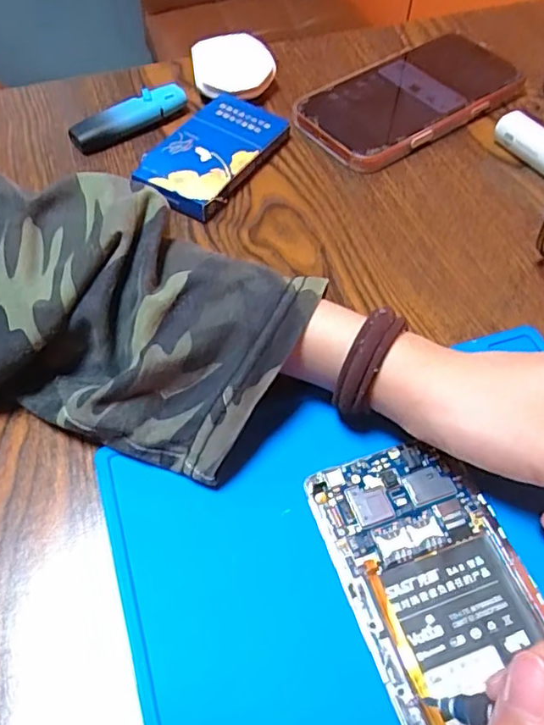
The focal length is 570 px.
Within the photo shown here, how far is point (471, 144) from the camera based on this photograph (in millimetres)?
395

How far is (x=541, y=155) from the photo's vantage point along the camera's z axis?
1.210ft

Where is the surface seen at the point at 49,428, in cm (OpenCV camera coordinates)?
(-10.4, 3.1, 26.8)

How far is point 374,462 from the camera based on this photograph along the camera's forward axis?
0.253 meters

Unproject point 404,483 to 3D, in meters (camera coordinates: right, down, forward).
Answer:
(0.057, 0.052, 0.247)

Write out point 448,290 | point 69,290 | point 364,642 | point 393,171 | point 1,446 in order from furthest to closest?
point 393,171
point 448,290
point 1,446
point 69,290
point 364,642

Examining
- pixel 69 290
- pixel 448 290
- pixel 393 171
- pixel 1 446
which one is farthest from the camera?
pixel 393 171

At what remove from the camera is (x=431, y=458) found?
25.3cm

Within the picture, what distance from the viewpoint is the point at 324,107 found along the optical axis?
0.406 metres

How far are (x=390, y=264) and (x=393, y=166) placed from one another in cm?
8.6

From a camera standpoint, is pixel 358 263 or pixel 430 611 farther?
pixel 358 263

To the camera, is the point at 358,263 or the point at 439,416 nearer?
the point at 439,416

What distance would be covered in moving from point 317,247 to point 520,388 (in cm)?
15.7

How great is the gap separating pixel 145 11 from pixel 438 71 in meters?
0.973

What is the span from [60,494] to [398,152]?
0.962 ft

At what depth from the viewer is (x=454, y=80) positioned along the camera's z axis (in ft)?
1.409

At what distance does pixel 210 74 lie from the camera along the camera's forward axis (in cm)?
40.7

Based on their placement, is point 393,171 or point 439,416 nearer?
point 439,416

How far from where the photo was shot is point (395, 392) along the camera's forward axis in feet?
0.772

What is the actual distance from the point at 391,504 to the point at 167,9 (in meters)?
1.233

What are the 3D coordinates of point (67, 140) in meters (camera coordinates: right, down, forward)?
(-0.143, -0.155, 0.399)

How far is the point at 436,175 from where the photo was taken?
37.5cm
